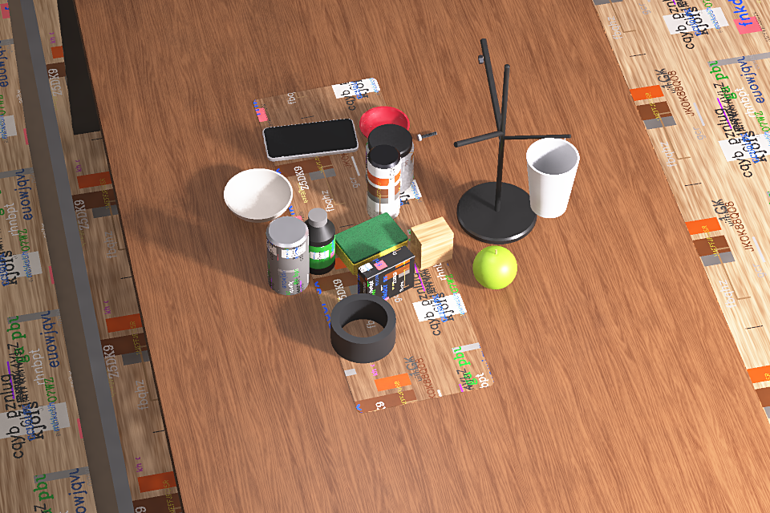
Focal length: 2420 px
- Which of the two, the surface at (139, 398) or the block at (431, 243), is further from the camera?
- the surface at (139, 398)
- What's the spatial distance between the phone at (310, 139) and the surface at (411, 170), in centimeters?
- 20 cm
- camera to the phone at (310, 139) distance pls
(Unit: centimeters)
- 404 cm
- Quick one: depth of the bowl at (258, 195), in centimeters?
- 396 cm
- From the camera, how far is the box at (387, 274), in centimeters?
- 378 cm
